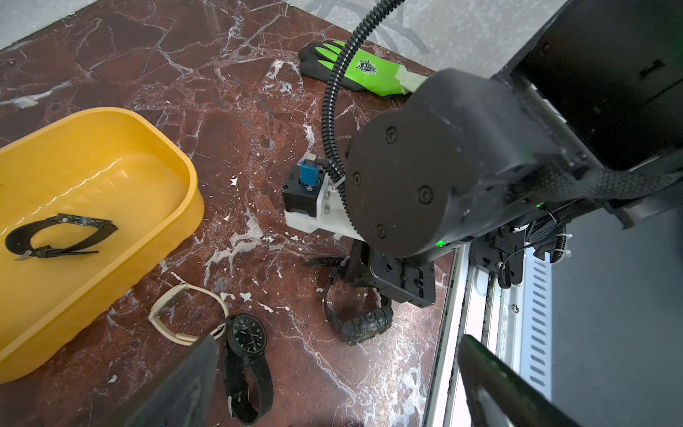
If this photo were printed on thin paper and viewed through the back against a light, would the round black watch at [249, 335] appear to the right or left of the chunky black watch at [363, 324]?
Right
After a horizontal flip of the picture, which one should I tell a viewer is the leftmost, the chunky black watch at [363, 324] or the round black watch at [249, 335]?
The chunky black watch
